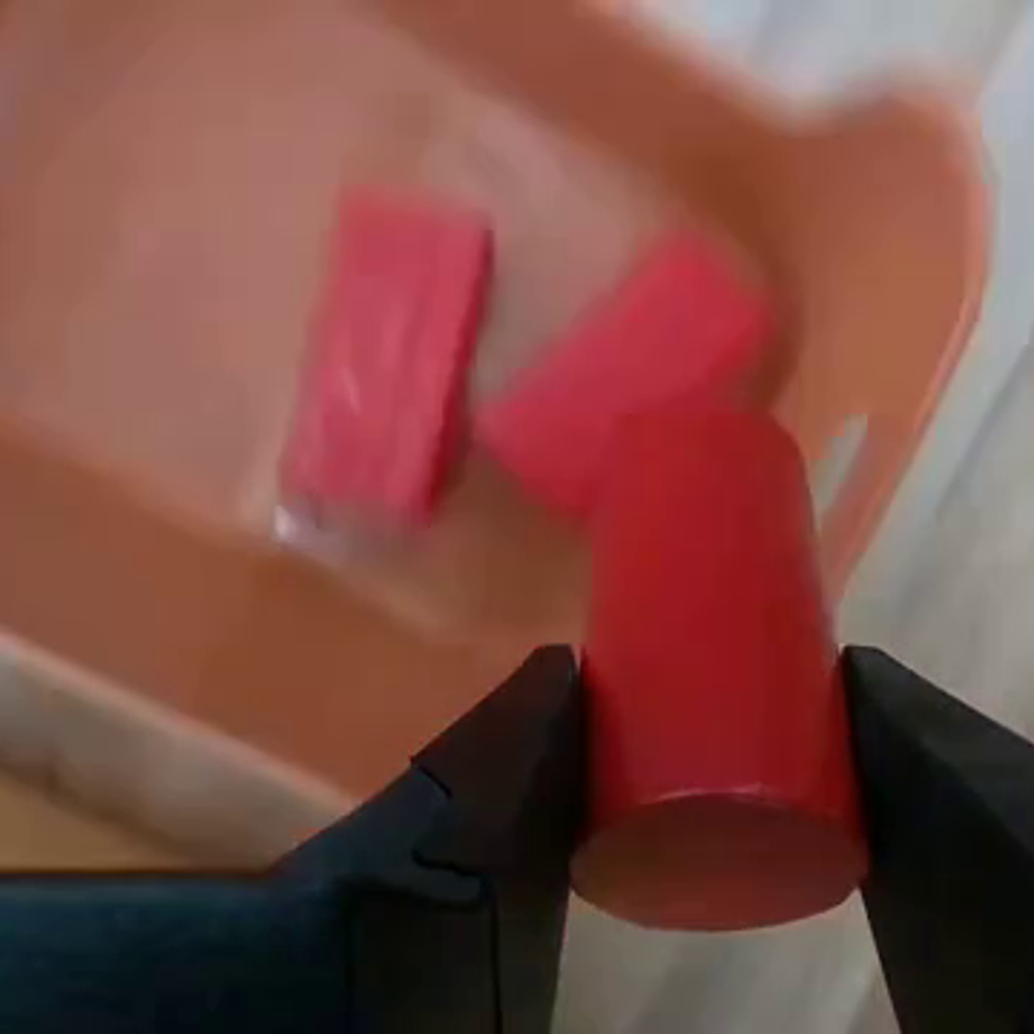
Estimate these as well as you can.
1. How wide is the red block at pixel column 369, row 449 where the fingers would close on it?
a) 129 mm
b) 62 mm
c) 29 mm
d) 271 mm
c) 29 mm
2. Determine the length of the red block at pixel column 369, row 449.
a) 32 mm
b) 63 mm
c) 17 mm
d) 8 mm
b) 63 mm
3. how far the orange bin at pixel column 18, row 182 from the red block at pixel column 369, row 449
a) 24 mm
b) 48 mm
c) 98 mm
c) 98 mm
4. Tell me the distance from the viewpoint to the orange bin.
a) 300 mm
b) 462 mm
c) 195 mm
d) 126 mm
c) 195 mm
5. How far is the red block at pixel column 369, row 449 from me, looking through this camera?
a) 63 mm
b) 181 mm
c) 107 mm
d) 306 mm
b) 181 mm
